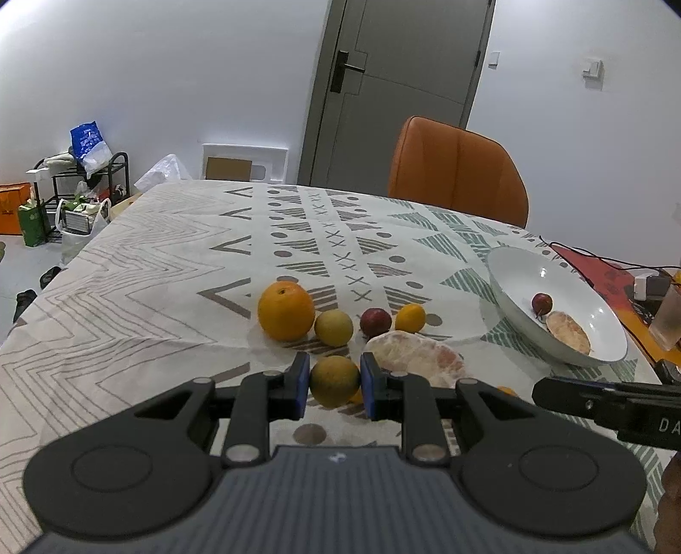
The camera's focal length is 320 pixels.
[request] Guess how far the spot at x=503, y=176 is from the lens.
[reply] It's roughly 32.2 in from the lens.
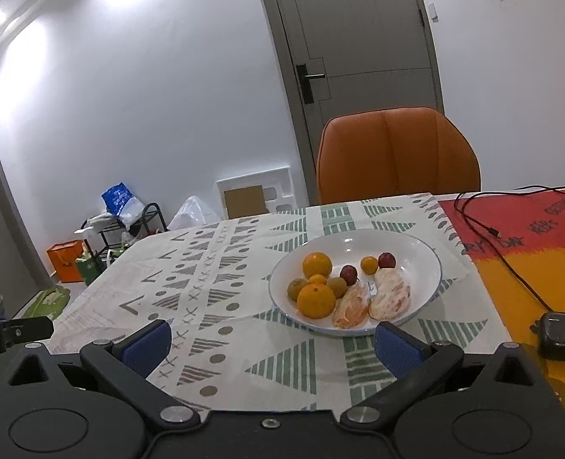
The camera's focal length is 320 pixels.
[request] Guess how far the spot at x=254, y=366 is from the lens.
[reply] It's roughly 12.1 in from the lens.
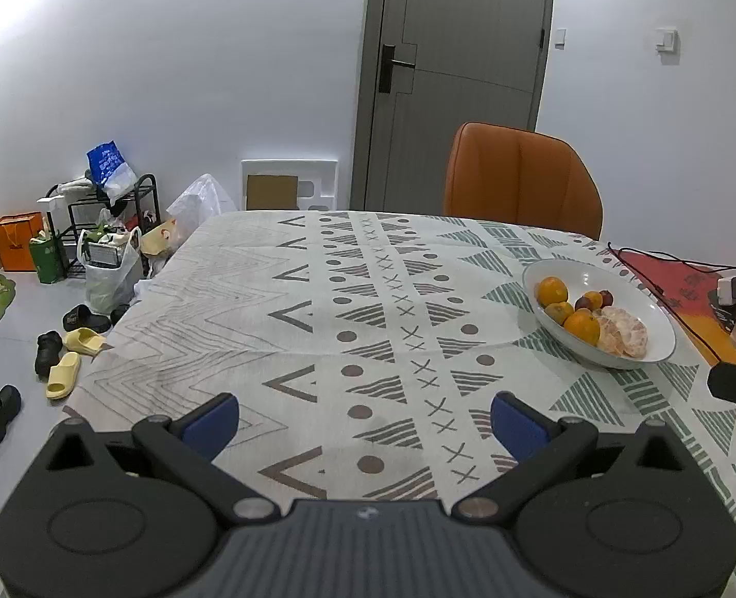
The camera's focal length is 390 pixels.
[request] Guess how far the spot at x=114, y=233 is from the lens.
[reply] It's roughly 56.7 in from the lens.
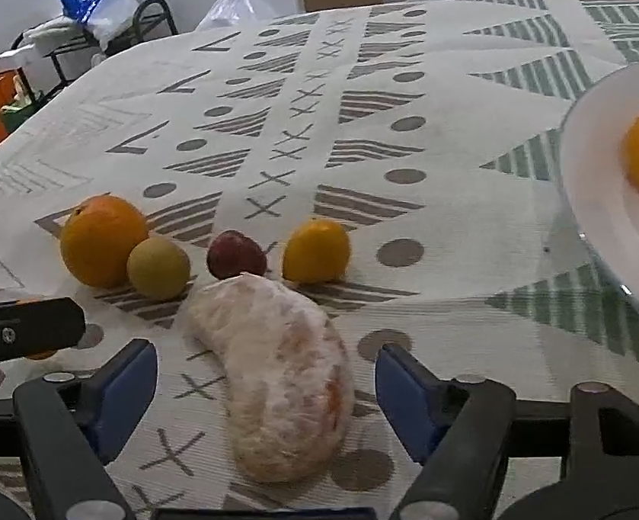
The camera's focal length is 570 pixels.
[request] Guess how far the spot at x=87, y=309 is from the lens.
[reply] It's roughly 9.5 in from the lens.
